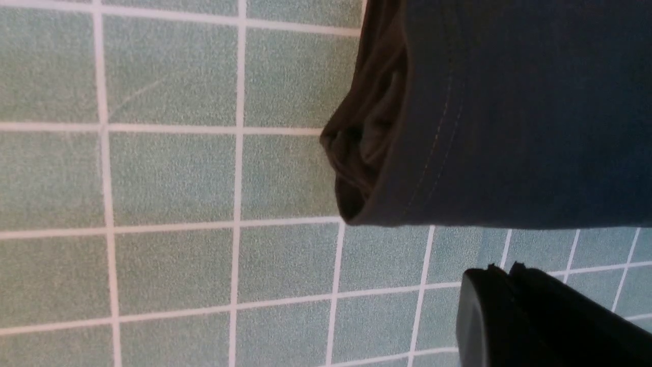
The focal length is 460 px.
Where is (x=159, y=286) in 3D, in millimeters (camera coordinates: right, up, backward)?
(-69, -40, -189)

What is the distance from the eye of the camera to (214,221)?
0.188 m

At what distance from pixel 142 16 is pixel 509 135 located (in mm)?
133

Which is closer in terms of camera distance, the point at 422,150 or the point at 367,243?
the point at 422,150

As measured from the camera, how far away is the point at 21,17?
0.148 m

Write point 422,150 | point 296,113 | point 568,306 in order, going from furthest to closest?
1. point 296,113
2. point 422,150
3. point 568,306

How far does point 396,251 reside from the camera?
221 millimetres

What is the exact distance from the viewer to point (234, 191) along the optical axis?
0.615ft

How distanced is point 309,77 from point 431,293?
0.125m

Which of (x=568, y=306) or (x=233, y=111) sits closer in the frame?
(x=568, y=306)

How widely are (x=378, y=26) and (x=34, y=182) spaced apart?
13.8cm

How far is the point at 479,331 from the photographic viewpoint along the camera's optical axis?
98 mm

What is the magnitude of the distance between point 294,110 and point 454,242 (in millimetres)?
106

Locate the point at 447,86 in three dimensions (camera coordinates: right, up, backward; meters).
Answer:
(0.038, 0.032, -0.146)

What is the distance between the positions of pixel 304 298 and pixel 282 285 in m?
0.014

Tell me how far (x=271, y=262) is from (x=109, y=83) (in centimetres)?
9.5

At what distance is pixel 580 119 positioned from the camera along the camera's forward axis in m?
0.170

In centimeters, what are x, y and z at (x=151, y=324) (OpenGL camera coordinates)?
(-7.3, -5.7, -19.2)

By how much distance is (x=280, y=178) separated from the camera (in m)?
0.192

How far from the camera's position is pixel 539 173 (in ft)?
0.556

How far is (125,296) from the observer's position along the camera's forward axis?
185 mm

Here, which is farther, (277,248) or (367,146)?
(277,248)

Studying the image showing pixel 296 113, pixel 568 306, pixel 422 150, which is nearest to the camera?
pixel 568 306
